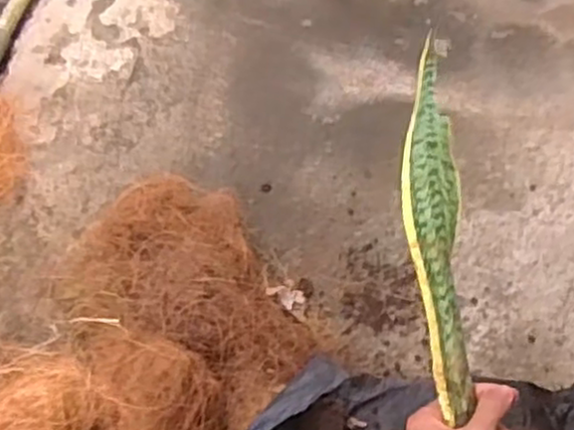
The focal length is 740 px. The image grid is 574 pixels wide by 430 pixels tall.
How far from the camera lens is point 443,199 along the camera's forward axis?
56.4cm

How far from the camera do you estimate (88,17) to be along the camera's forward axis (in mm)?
1099

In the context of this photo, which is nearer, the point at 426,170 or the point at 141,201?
the point at 426,170

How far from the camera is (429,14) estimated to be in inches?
42.23

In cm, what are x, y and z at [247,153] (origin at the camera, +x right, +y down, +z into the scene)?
(-4.8, -7.5, 92.7)

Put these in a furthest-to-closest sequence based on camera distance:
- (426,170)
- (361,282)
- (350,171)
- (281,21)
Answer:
(281,21) → (350,171) → (361,282) → (426,170)

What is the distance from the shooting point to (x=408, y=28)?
3.475 ft

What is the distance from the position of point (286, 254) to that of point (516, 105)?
0.380m

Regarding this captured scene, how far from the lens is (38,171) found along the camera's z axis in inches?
36.20

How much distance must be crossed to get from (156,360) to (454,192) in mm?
298

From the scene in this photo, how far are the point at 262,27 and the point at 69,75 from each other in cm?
26.8

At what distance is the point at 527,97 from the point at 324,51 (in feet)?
0.917

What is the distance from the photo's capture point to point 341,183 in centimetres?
89.1

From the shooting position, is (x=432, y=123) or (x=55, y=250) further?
(x=55, y=250)

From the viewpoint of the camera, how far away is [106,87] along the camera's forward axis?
39.53 inches

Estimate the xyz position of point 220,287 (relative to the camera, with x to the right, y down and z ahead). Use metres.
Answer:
(-0.065, 0.072, 0.733)

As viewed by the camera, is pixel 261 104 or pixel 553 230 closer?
pixel 553 230

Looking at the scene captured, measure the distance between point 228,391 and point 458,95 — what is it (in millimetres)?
511

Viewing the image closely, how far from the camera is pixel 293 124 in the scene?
952 mm

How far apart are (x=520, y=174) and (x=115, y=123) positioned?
509 mm

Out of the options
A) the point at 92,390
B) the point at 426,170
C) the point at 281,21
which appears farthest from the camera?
the point at 281,21

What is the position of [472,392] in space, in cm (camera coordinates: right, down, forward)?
(13.0, 12.4, 49.9)

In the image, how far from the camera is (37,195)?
899mm
